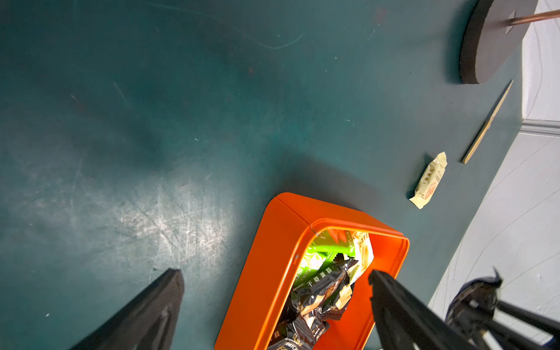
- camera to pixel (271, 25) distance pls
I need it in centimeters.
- roughly 13.9 centimetres
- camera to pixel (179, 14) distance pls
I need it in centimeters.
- roughly 11.1 centimetres
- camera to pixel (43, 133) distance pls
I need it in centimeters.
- roughly 9.7 centimetres
